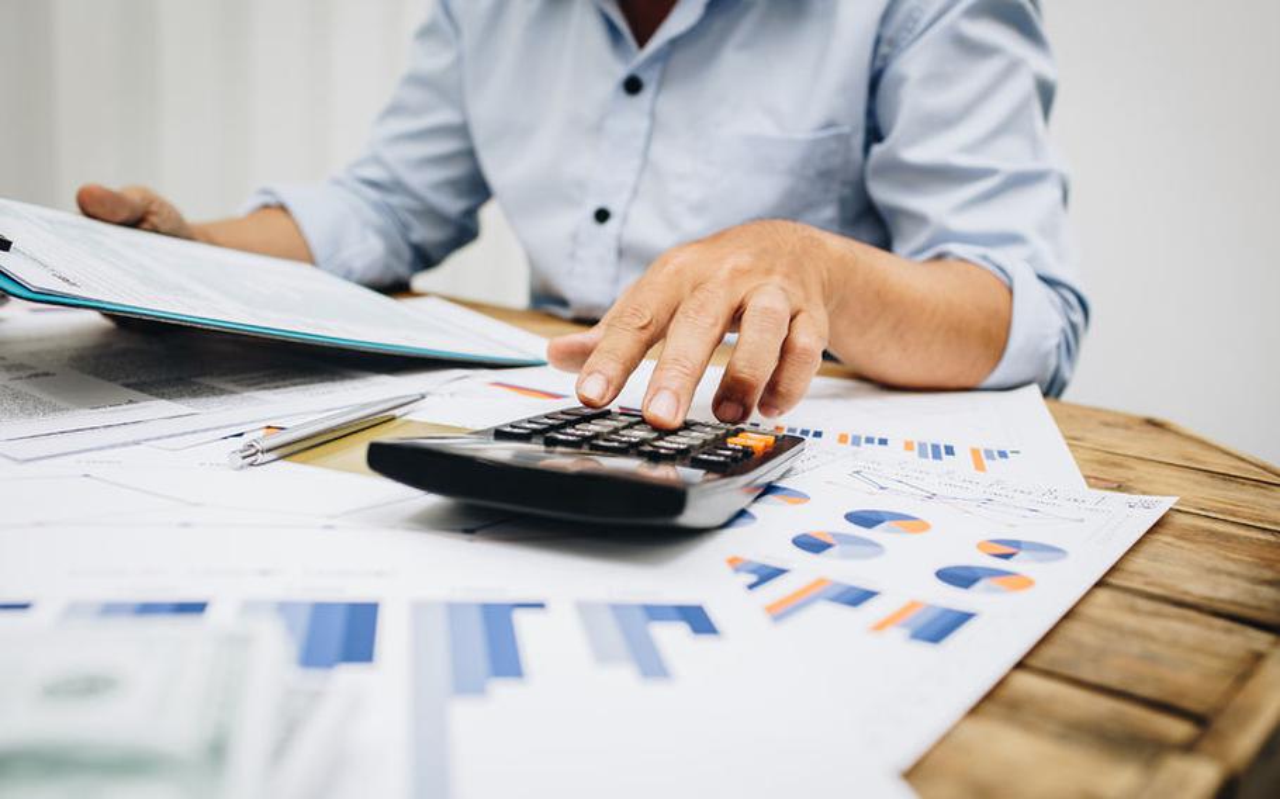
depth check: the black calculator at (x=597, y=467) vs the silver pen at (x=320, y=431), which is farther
In terms of distance to the camera, between the black calculator at (x=597, y=467) and the silver pen at (x=320, y=431) the larger belongs to the silver pen.

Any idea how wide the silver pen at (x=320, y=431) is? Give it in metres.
The silver pen at (x=320, y=431) measures 0.011 metres across.

